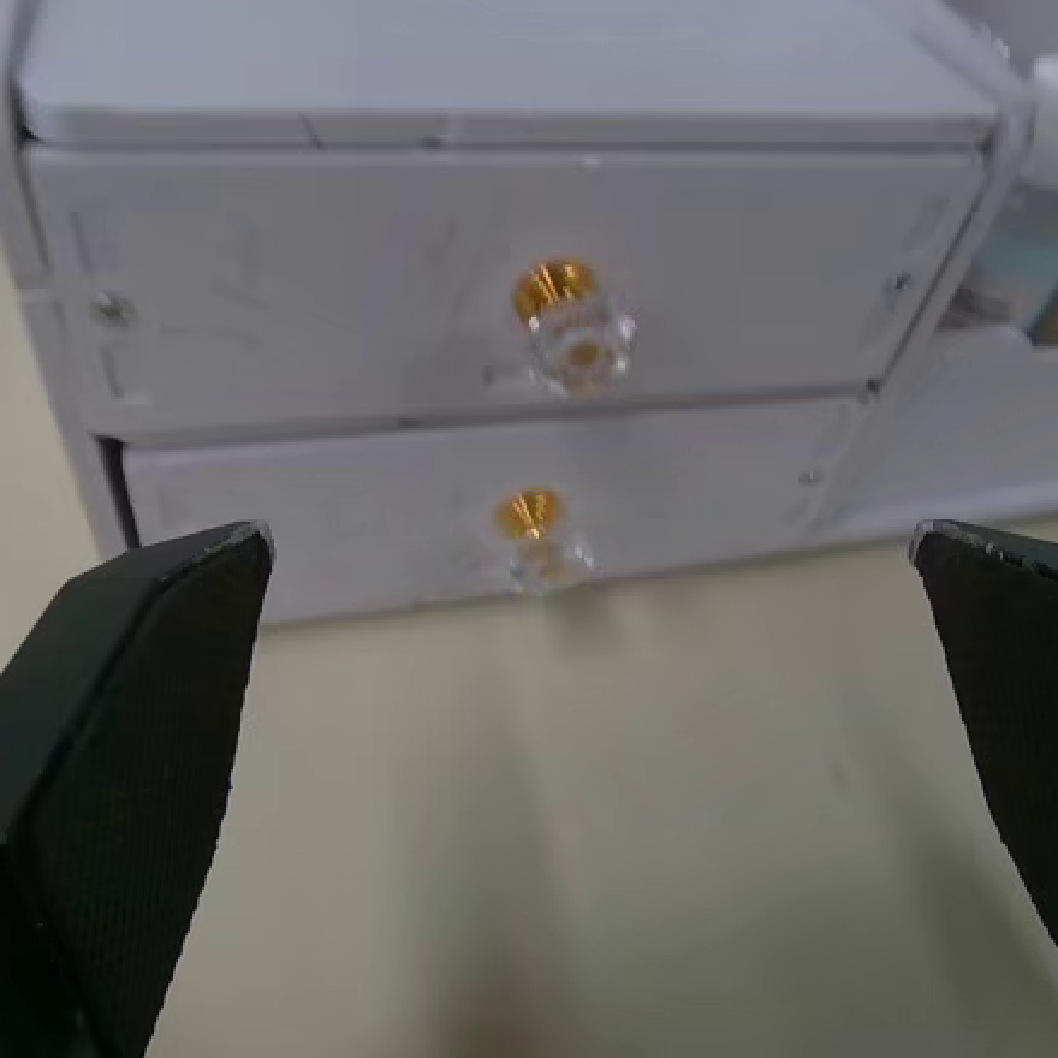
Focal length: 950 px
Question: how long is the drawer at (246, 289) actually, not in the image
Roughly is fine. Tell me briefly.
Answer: The true length of the drawer at (246, 289), not its pixel size, is 15 centimetres.

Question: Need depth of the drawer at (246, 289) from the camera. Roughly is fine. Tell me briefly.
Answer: Relative to the camera, the drawer at (246, 289) sits at a depth of 14 centimetres.

